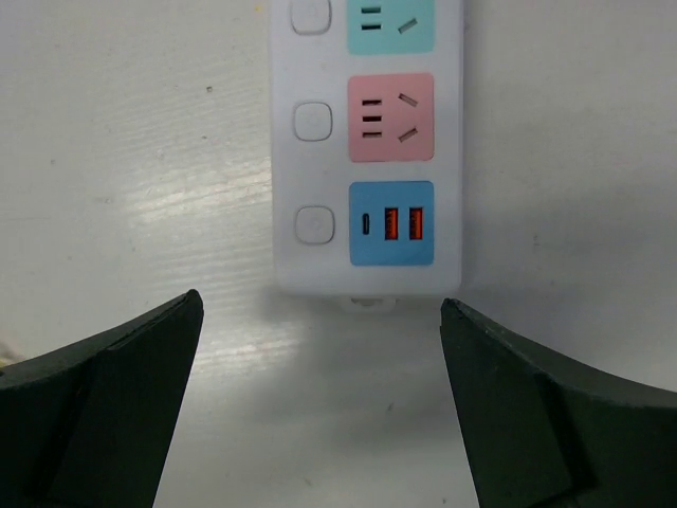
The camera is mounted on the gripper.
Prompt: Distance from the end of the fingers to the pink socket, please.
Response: approximately 8.0 cm

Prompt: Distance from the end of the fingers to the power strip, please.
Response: approximately 7.0 cm

